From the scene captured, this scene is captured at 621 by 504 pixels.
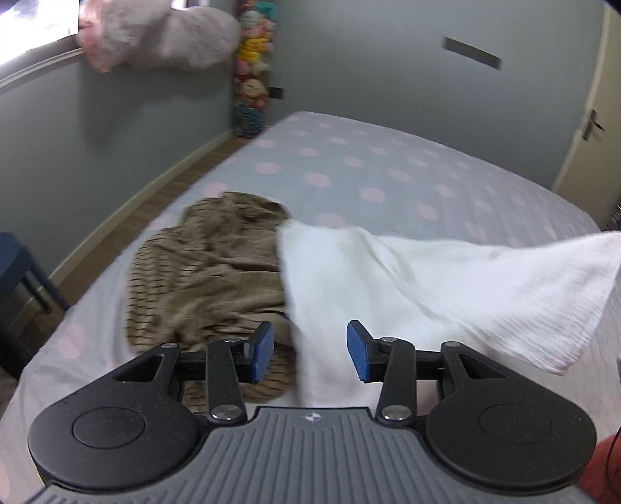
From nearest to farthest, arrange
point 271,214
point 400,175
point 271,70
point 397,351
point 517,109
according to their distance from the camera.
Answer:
point 397,351 → point 271,214 → point 400,175 → point 517,109 → point 271,70

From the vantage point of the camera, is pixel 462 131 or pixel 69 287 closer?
pixel 69 287

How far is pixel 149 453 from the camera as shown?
0.042 meters

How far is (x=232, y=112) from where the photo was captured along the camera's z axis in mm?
1862

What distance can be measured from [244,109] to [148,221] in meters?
1.087

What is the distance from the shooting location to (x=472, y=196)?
84.7 cm

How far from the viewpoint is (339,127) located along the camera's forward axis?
111.3 centimetres

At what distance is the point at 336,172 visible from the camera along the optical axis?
2.631 ft

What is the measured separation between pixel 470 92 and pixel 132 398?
6.892 feet

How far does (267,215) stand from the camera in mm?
502

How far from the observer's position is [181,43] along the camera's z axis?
96.6 centimetres

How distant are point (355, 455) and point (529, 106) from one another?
2207 mm

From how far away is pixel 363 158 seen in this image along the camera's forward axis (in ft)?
2.975

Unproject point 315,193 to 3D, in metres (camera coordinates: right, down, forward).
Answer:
(0.007, -0.167, 0.707)

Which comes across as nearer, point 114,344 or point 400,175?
point 114,344

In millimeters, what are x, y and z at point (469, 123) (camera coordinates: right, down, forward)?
(1044, -921, 1590)

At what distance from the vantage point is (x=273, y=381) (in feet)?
1.118

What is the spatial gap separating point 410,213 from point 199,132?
1.485 meters

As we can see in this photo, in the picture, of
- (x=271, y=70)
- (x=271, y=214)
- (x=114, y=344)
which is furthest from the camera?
(x=271, y=70)

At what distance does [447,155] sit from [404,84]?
2.815 ft

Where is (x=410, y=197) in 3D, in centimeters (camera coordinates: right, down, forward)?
(27.0, -17.7, 76.4)

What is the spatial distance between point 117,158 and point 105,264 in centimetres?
48.8
